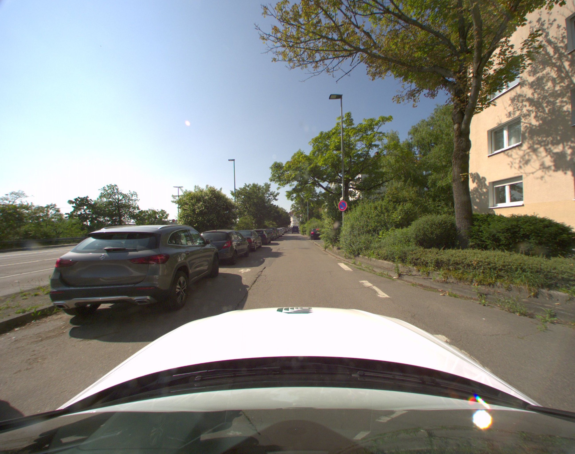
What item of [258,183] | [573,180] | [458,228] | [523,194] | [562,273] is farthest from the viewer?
[258,183]

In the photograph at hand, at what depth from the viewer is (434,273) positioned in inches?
226

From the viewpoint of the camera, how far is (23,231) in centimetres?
2502

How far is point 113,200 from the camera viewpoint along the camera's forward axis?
40.2m

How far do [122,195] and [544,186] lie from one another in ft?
184

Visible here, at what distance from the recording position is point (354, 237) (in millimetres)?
9984

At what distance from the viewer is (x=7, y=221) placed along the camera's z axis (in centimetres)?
2212

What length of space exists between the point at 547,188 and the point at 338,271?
379 inches

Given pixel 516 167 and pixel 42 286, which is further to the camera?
pixel 516 167

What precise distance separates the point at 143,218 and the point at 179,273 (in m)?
47.8

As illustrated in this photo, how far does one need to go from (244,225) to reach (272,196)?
7447 millimetres

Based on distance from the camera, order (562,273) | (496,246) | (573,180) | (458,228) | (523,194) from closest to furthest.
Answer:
(562,273), (496,246), (458,228), (573,180), (523,194)

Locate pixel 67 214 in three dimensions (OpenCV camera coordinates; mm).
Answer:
(-35489, -1807, 34018)

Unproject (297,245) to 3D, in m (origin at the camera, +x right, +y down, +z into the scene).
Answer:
(0.49, 1.68, 18.19)

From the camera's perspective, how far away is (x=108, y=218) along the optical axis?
39.3m

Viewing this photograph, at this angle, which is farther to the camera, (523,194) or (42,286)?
(523,194)

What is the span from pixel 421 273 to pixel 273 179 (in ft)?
42.8

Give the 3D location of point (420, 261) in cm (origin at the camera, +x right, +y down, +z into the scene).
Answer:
(374, 103, 623)

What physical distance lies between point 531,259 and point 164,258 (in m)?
7.09

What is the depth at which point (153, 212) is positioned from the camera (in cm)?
5162

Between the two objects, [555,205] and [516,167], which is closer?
[555,205]

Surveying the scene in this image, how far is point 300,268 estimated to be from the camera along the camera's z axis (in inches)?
315

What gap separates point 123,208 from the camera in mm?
40194
